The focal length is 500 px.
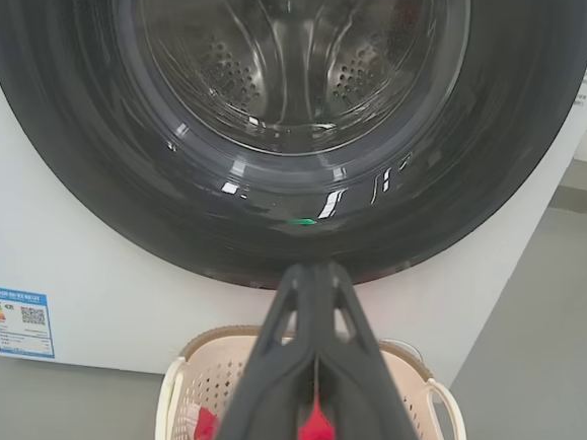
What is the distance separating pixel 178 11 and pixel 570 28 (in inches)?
13.61

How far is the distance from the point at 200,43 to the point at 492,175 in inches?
12.21

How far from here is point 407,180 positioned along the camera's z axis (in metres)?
0.493

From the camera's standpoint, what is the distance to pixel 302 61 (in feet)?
1.611

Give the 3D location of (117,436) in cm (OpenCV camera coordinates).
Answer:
(-21.9, 27.3, 61.9)

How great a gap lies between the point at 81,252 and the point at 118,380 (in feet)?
0.722

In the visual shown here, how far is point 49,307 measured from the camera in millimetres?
614

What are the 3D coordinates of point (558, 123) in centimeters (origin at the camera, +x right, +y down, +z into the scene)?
(24.0, -8.7, 43.4)

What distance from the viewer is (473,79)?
44.0 centimetres

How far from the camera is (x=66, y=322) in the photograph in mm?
628

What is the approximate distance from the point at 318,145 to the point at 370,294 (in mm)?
193

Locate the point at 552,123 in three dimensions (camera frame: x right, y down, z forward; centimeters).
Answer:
(23.4, -8.7, 43.4)

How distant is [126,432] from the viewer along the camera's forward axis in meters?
0.625

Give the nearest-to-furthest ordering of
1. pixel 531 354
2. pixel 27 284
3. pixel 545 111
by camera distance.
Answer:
pixel 545 111 < pixel 27 284 < pixel 531 354

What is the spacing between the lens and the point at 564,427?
0.745m

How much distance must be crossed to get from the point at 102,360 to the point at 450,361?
1.543 feet

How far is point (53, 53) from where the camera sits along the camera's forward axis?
0.430 meters

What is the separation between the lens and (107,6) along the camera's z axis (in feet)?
1.452

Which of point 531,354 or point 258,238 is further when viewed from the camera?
point 531,354

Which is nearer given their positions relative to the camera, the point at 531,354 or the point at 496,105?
the point at 496,105

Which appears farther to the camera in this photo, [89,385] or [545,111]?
[89,385]

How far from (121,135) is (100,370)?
0.381 m

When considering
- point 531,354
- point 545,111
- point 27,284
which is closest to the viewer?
point 545,111
